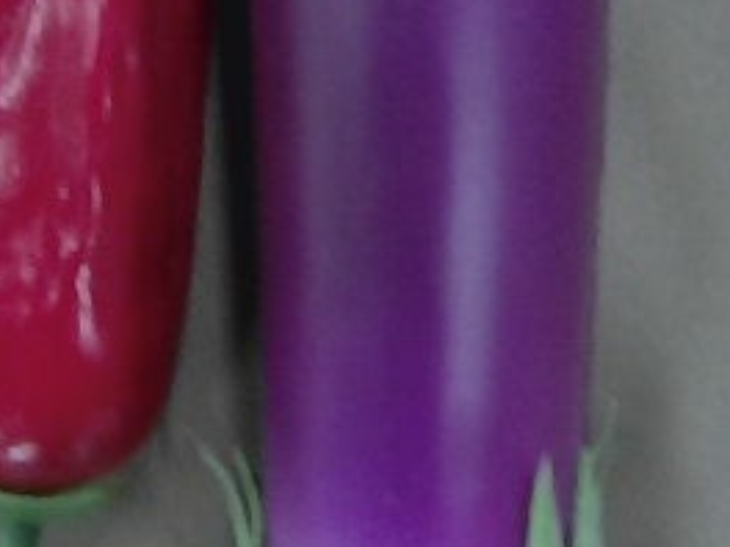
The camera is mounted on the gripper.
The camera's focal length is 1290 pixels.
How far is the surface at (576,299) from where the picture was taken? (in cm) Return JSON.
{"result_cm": 13.9}

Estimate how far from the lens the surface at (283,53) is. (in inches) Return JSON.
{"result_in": 5.4}

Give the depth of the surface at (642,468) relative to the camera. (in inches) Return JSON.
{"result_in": 6.7}

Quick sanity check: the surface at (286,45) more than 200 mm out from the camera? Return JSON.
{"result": false}

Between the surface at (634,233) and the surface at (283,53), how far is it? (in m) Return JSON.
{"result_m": 0.056}

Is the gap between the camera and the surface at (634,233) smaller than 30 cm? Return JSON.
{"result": true}

